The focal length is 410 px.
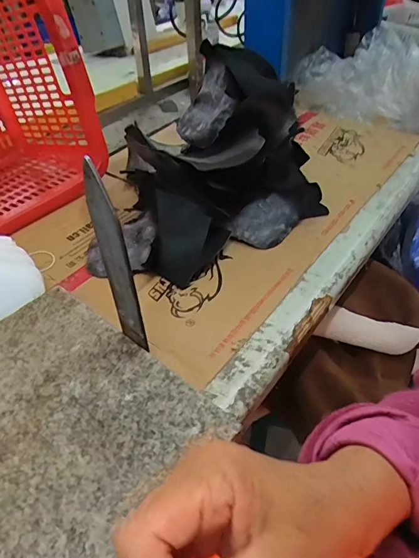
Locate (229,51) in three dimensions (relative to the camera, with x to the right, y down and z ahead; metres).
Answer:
(0.032, -0.370, 0.669)

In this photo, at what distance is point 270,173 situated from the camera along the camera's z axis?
656mm

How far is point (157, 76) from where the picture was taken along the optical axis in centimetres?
106.8

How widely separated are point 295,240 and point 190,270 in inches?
6.48

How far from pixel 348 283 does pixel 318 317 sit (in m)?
0.089

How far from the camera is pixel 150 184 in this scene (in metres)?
0.625

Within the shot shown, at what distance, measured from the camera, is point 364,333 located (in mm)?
629

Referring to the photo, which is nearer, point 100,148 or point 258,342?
point 258,342

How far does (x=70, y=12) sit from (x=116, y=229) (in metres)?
1.352

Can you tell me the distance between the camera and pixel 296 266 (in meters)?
0.582

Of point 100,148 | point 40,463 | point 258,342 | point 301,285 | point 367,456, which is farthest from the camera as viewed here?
point 100,148

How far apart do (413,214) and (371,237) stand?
304 millimetres

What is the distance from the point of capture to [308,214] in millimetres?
657

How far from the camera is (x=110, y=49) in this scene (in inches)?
54.46

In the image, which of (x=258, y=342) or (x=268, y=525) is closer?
(x=268, y=525)

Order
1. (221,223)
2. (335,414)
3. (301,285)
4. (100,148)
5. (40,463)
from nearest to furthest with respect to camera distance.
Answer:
(335,414) → (40,463) → (301,285) → (221,223) → (100,148)

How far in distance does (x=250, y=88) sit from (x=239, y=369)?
455 mm

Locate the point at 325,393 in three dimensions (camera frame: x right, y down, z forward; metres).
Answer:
(0.165, 0.163, 0.586)

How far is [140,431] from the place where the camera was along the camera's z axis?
379mm

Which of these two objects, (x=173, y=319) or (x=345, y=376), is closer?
(x=173, y=319)

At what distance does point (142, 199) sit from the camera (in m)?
0.649

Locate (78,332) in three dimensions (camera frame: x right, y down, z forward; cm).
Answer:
(-14.8, 6.1, 46.4)

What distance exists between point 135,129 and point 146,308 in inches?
15.32
